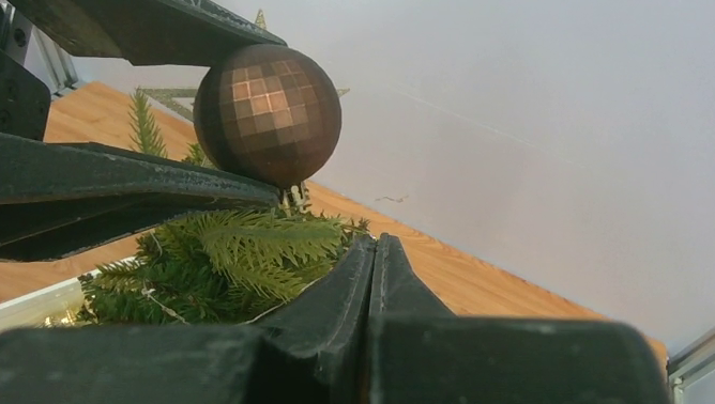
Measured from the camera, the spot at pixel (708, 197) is 496 mm away.
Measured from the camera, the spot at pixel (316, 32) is 611 mm away.
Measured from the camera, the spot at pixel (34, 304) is 549 mm away.
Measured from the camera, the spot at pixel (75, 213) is 133 mm away.
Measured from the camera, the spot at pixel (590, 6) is 437 mm away.
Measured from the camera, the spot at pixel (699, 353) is 620 mm away.
